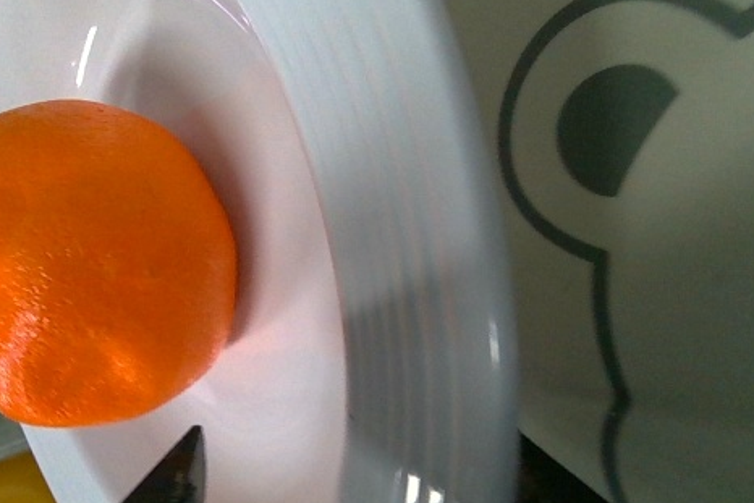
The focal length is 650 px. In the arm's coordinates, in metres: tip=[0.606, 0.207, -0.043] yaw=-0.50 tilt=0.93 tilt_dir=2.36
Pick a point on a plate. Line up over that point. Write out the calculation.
Plate: pixel (279, 33)
Going straight down, the gripper lands at: (336, 443)
Error right in the picture ≈ -0.009 m
Error up in the picture ≈ 0.060 m
Picture right, in the arm's axes = (cos(yaw), sin(yaw)) = (cos(-0.50), sin(-0.50)) = (0.878, -0.479)
Picture up, in the arm's axes = (-sin(yaw), cos(yaw)) = (0.479, 0.878)
Move = error right · picture right + error up · picture up = -0.009 · (0.878, -0.479) + 0.060 · (0.479, 0.878) = (0.021, 0.057) m
Target = tip + move = (0.606, 0.207) + (0.021, 0.057) = (0.627, 0.264) m
Distance to move = √(0.021² + 0.057²) = 0.061 m
Lined up already (within 0.02 m)? 0.061 ≥ 0.02, so no
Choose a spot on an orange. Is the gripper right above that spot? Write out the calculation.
Orange: pixel (84, 257)
Going straight down, the gripper lands at: (336, 443)
Error right in the picture ≈ -0.051 m
Error up in the picture ≈ 0.022 m
Picture right, in the arm's axes = (cos(yaw), sin(yaw)) = (cos(-0.50), sin(-0.50)) = (0.878, -0.479)
Picture up, in the arm's axes = (-sin(yaw), cos(yaw)) = (0.479, 0.878)
Move = error right · picture right + error up · picture up = -0.051 · (0.878, -0.479) + 0.022 · (0.479, 0.878) = (-0.034, 0.044) m
Target = tip + move = (0.606, 0.207) + (-0.034, 0.044) = (0.572, 0.251) m
Distance to move = √((-0.034)² + 0.044²) = 0.056 m
Lined up (within 0.02 m)? 0.056 ≥ 0.02, so no
